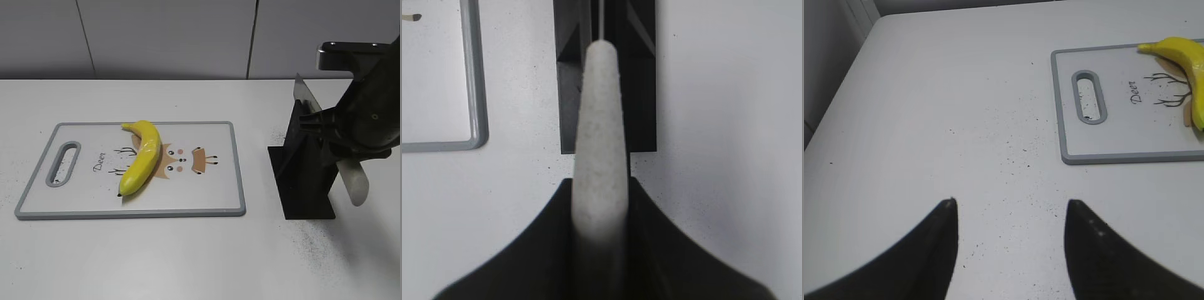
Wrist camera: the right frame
Up or down in image to aim the fingers at the plastic banana near x=1185, y=54: up
the plastic banana near x=1185, y=54 side-to-side offset from the gripper axis: 25.0 centimeters to the right
the cutting board near x=1070, y=156 ahead of fingertips along the approach axis: 25.0 centimeters
depth to the plastic banana near x=1185, y=54: 43.8 centimeters
